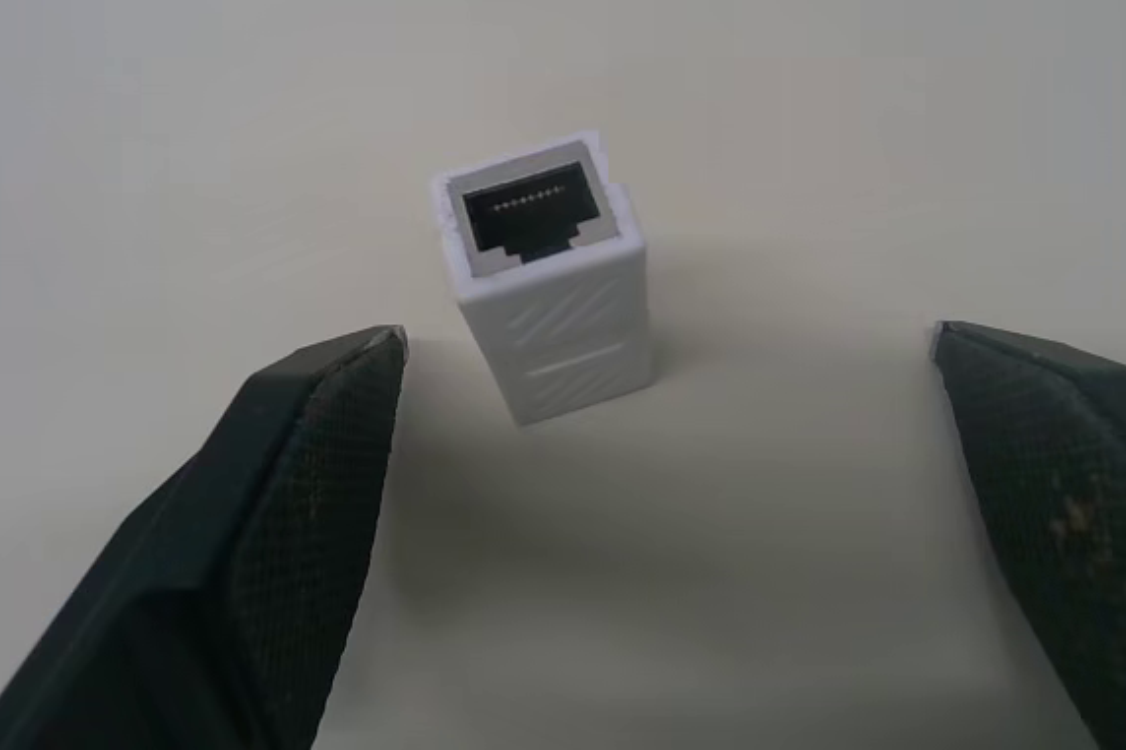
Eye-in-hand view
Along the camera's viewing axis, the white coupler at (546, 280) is 8.0 centimeters out.
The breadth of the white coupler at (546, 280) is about 2.0 centimeters.
